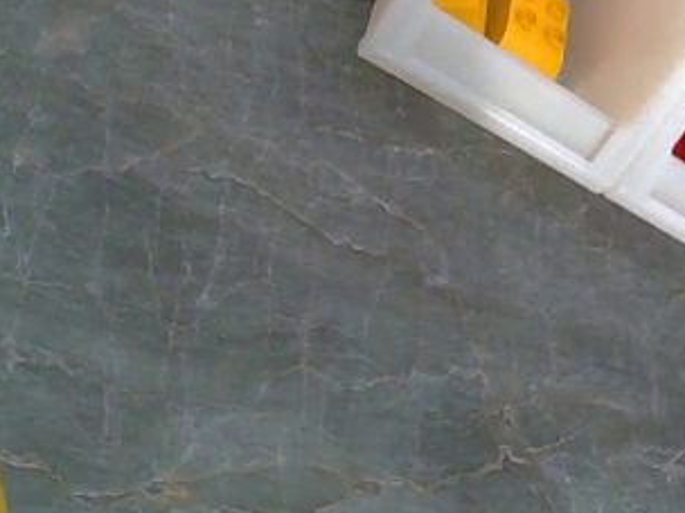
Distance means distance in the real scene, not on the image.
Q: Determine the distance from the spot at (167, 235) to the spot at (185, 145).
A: 32 millimeters
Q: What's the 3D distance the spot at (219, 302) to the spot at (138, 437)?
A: 48 millimeters
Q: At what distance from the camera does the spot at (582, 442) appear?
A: 347 millimeters
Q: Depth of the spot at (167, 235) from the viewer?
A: 285 millimeters
